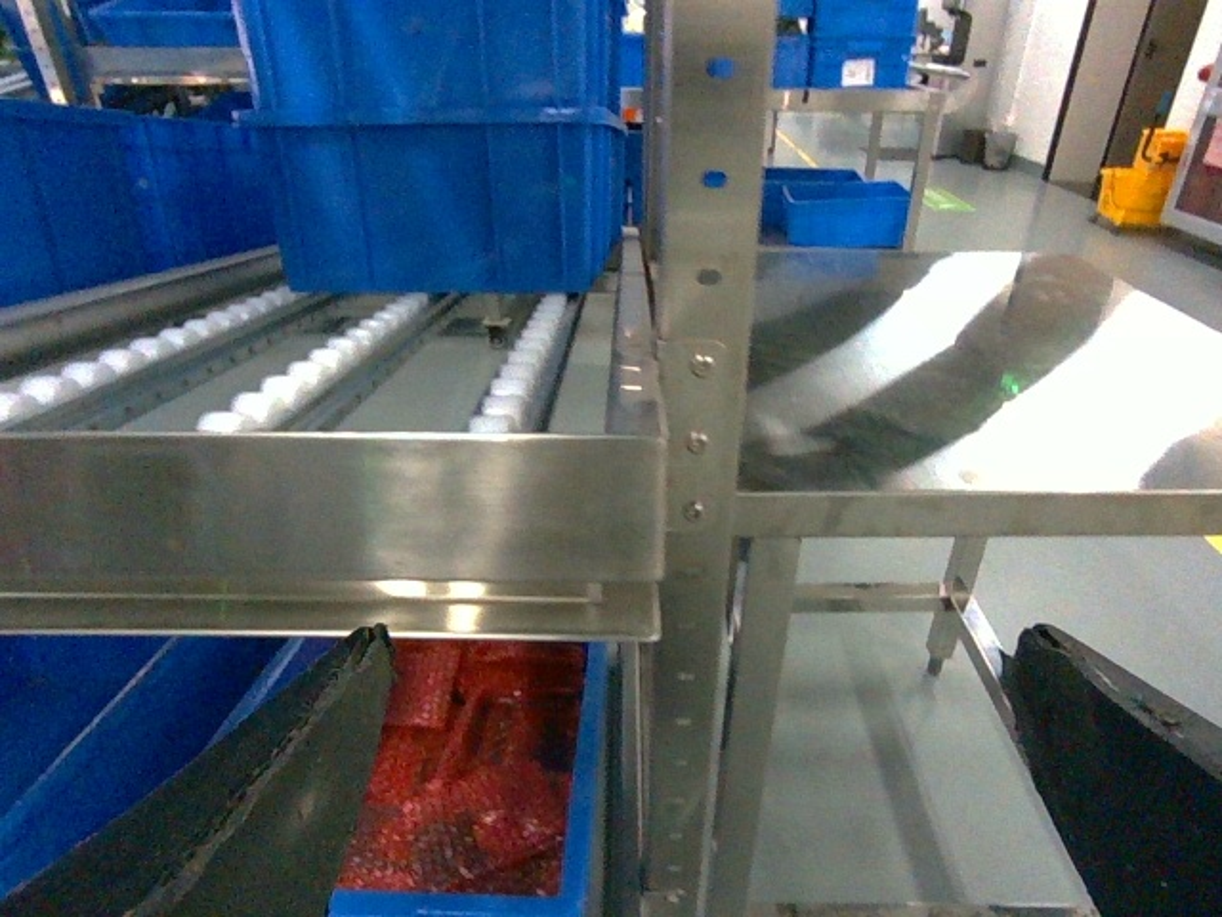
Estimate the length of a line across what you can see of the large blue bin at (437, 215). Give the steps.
Real size ~ 15.6 cm
Endpoints: (436, 123), (438, 291)
Size in pixels = sqrt((438 - 436)**2 + (291 - 123)**2) = 168 px
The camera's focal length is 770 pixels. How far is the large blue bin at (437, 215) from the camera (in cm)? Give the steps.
Depth = focal length * real size / size in pixels = 770 * 15.6 / 168 = 71.5 cm
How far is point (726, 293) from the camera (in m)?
0.402
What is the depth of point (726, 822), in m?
0.718
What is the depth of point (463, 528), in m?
0.320
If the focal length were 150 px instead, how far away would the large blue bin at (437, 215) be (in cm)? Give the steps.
Depth = focal length * real size / size in pixels = 150 * 15.6 / 168 = 13.9 cm
